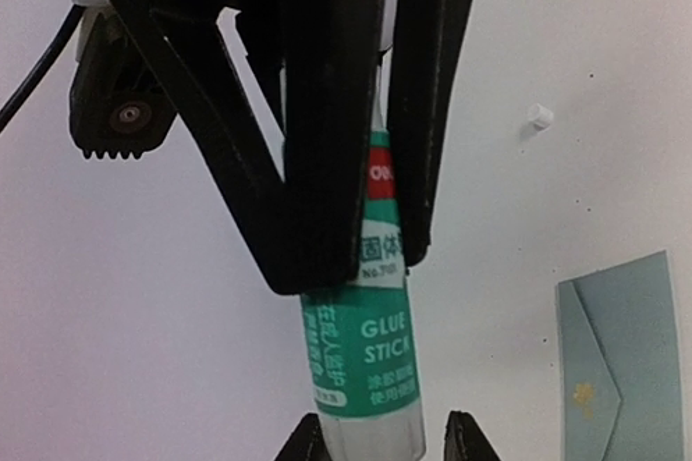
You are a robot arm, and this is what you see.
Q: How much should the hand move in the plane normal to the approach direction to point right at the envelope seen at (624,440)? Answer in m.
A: Right 0.180 m, down 0.215 m.
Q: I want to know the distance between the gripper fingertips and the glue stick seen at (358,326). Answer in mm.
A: 37 mm.
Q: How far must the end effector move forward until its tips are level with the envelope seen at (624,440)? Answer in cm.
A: 12.7 cm.
